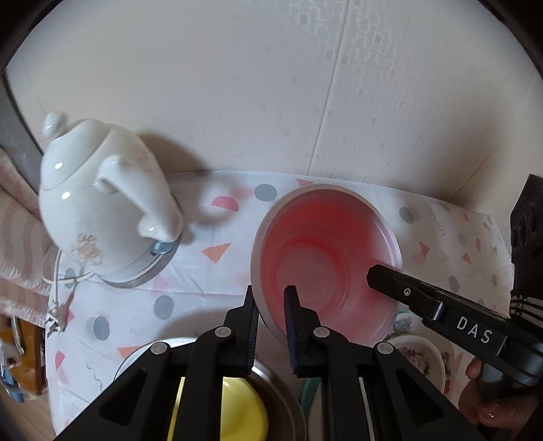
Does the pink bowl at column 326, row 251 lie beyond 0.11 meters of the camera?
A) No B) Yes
B)
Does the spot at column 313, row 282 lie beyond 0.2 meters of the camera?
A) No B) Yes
A)
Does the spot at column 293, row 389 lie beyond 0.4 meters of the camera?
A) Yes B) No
B)
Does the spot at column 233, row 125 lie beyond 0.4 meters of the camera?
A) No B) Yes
A)
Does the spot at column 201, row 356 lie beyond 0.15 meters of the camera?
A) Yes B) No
B)
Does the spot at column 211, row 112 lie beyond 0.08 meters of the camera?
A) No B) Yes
B)
